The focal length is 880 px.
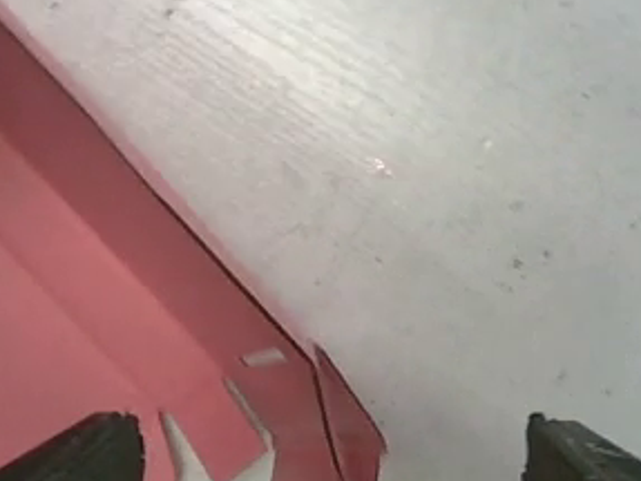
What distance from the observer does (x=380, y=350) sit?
0.275 meters

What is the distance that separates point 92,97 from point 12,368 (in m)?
0.087

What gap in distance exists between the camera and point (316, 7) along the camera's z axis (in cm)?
27.4

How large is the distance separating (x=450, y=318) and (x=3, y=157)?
0.479 feet

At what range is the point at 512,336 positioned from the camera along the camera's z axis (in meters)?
0.276

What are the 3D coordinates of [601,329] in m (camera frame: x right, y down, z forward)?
(0.089, 0.029, 0.277)

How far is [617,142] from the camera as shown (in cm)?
27.6

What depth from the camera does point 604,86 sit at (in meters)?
0.276

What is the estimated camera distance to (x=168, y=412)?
273 mm

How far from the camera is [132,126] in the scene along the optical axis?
0.895 ft

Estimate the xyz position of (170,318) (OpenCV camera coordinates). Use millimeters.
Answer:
(-46, 24, 273)

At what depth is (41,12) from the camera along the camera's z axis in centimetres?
27.2

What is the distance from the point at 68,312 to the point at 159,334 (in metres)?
0.029

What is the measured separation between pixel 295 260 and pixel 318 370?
0.114 feet

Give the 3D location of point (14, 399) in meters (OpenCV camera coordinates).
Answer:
(-0.095, 0.049, 0.272)

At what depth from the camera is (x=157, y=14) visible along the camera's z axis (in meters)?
0.273

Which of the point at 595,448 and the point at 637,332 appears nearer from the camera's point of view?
the point at 595,448

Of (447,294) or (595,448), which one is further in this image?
(447,294)

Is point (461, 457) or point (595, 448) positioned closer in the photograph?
point (595, 448)

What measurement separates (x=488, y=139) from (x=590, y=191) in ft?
0.119

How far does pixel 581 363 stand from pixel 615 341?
13mm
